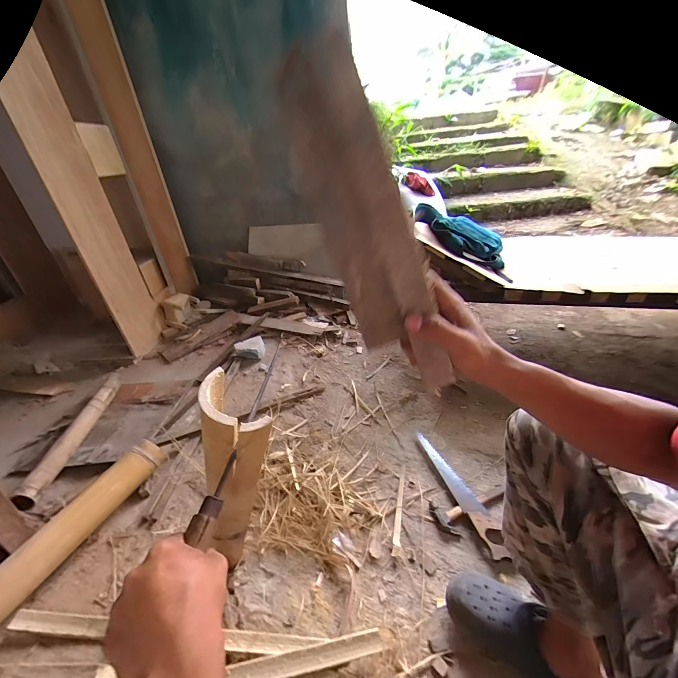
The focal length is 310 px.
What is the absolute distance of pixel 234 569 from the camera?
74.3 cm

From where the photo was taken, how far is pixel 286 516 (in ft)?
2.691

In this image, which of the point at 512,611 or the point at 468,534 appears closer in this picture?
the point at 512,611

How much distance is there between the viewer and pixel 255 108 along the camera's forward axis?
4.782 ft

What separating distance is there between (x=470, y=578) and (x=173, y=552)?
2.158ft

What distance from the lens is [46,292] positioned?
1.878 m

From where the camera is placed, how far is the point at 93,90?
4.065 ft

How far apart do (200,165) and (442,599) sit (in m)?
2.335

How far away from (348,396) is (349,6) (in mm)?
1598

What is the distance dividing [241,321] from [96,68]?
115.1cm

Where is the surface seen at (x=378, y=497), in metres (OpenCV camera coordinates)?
(0.111, 0.450, 0.872)

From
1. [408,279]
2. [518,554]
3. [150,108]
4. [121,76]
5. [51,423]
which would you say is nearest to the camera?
[408,279]

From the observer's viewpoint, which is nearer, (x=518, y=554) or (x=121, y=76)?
(x=518, y=554)

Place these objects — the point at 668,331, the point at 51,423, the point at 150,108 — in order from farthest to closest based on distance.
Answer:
the point at 150,108
the point at 668,331
the point at 51,423

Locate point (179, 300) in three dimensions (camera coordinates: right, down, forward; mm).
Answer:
(-870, -210, 1671)

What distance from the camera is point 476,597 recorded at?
625 mm

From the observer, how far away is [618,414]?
1.075ft

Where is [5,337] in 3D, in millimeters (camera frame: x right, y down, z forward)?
(-1855, -10, 1710)

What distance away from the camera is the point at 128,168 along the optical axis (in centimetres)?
144.6

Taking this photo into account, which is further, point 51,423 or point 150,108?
point 150,108

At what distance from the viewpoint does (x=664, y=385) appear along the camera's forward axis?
120.4 centimetres

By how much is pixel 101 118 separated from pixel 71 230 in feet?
1.720

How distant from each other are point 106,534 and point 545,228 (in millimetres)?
2900
